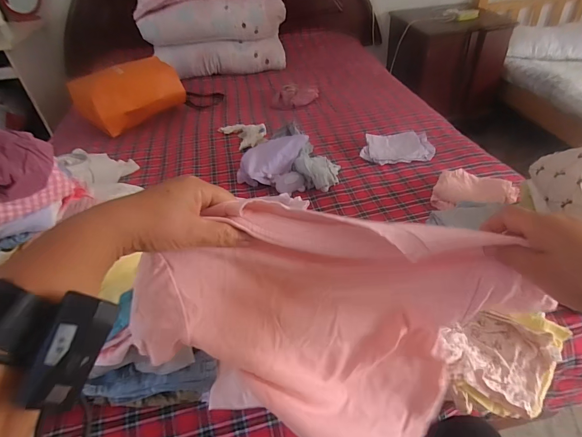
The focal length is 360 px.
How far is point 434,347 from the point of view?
42.7cm

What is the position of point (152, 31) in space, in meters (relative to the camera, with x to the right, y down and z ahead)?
(-0.633, -0.858, 1.668)

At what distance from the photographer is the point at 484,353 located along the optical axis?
0.53m

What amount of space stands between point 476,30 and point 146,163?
1.79m

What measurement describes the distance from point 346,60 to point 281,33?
1.830 feet

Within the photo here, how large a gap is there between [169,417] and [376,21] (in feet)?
7.87

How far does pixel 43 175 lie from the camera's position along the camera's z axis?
2.165ft

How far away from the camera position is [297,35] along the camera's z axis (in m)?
2.17

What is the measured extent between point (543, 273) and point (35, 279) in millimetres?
382

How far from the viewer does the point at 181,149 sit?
1.21 meters

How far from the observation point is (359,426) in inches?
15.42

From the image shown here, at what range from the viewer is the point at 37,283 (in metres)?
0.25

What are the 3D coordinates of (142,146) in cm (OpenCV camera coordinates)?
(-51.4, -24.8, 125.5)

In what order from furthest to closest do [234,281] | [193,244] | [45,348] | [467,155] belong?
[467,155]
[234,281]
[193,244]
[45,348]

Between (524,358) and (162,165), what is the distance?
1055 millimetres

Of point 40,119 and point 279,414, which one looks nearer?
point 279,414

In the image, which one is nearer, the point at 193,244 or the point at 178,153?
the point at 193,244

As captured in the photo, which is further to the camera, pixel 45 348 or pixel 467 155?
pixel 467 155

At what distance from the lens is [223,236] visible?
0.33 metres

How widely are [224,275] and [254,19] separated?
5.466 feet

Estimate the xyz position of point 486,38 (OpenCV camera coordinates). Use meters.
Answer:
(1.048, -0.961, 1.872)

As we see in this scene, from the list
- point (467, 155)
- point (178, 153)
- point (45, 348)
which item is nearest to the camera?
point (45, 348)

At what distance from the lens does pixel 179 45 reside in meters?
1.71
